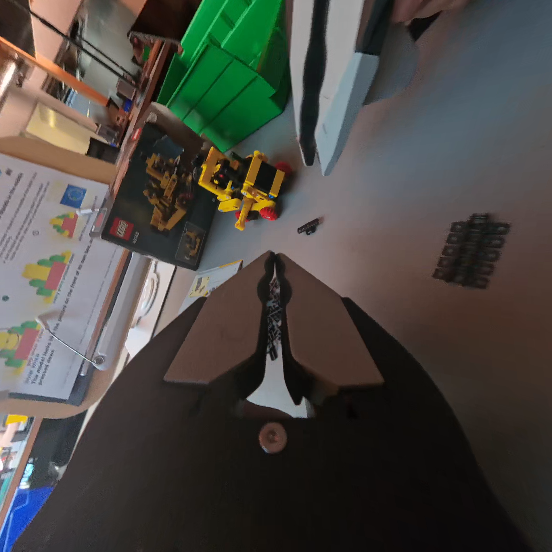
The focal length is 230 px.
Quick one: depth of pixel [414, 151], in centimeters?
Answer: 14.8 centimeters
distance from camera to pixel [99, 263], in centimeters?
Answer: 31.5 centimeters
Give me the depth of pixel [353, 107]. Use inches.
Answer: 5.0 inches
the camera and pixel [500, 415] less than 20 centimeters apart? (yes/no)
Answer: Yes
